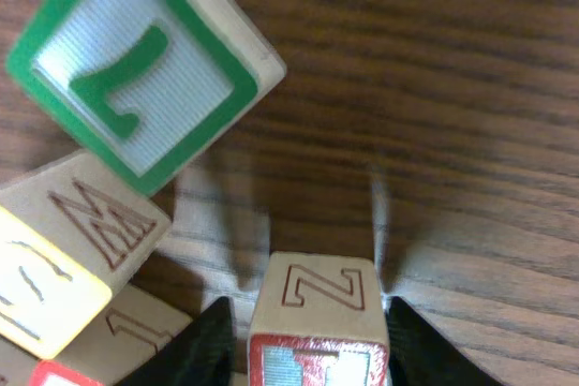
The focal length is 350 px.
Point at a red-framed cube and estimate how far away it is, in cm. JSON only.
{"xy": [320, 288], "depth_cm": 8.6}
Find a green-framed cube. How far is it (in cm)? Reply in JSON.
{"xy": [136, 91], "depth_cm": 5.3}
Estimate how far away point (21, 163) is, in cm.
9.3
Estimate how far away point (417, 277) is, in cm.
9.9
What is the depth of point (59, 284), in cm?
7.0
